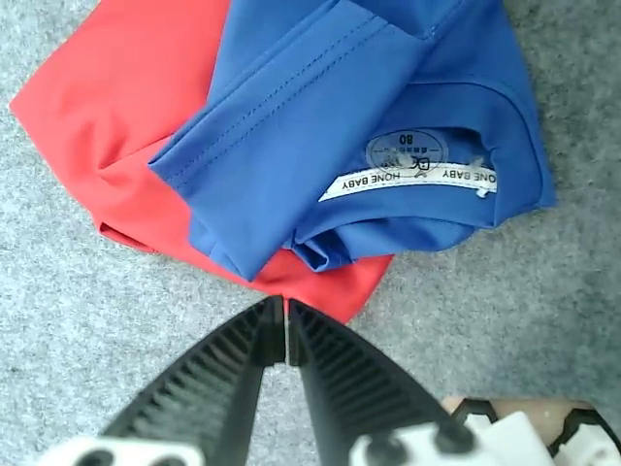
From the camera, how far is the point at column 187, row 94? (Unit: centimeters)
19.7
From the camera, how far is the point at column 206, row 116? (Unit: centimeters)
17.8
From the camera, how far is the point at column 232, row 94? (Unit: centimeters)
17.7
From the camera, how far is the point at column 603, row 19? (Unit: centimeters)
19.2
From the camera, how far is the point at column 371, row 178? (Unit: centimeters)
20.3
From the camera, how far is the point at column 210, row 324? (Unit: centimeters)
25.6
